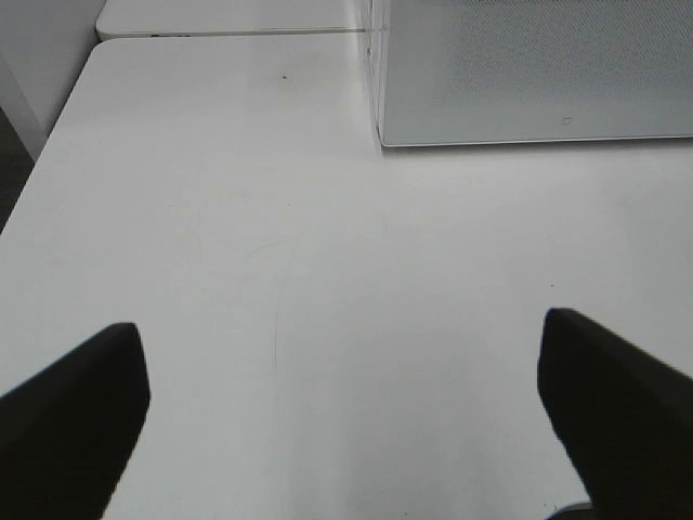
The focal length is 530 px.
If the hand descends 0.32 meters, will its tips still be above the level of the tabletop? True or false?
False
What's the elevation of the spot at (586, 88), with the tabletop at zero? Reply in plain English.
Relative to the tabletop, the height of the spot at (586, 88) is 0.071 meters.
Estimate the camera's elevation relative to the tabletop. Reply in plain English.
The lens's height over the tabletop is 0.356 meters.
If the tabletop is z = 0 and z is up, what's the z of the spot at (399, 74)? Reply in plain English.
Relative to the tabletop, the height of the spot at (399, 74) is 0.095 meters.
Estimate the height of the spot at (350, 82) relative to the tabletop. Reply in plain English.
Measured up from the tabletop, the spot at (350, 82) is at 0.000 meters.
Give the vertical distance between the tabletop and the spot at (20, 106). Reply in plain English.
Relative to the tabletop, the height of the spot at (20, 106) is 0.026 meters.
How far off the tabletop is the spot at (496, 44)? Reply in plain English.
Relative to the tabletop, the height of the spot at (496, 44) is 0.118 meters.
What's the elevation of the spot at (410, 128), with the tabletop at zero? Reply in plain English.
Measured up from the tabletop, the spot at (410, 128) is at 0.034 meters.
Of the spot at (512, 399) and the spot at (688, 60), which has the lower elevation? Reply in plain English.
The one that's lower is the spot at (512, 399).
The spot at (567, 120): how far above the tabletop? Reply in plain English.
Relative to the tabletop, the height of the spot at (567, 120) is 0.036 meters.
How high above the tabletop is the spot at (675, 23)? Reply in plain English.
Measured up from the tabletop, the spot at (675, 23) is at 0.131 meters.
